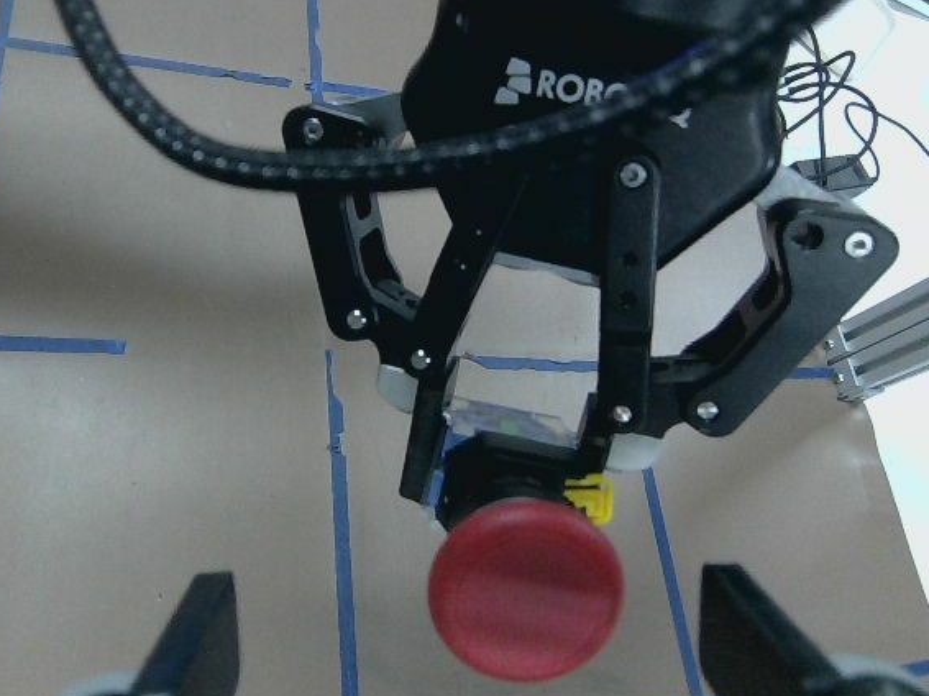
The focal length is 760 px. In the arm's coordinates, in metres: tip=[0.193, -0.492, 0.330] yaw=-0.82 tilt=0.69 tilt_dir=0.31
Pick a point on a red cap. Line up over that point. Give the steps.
Red cap: at (524, 583)
Spot straight below the gripper: (463, 586)
Offset right in the image ≈ 0.009 m
Offset up in the image ≈ -0.001 m
Image right, in the arm's axes = (cos(yaw), sin(yaw)) = (cos(-0.82), sin(-0.82)) = (0.682, -0.731)
Image up, in the arm's axes = (-sin(yaw), cos(yaw)) = (0.731, 0.682)
Move = offset right × image right + offset up × image up = 0.009 × (0.682, -0.731) + (-0.001) × (0.731, 0.682) = (0.005, -0.007) m
Goal = tip + move = (0.193, -0.492) + (0.005, -0.007) = (0.198, -0.499) m
Distance to move = √(0.005² + (-0.007)²) = 0.009 m
Lined up before the move (within 0.02 m)? 0.009 < 0.02, so yes
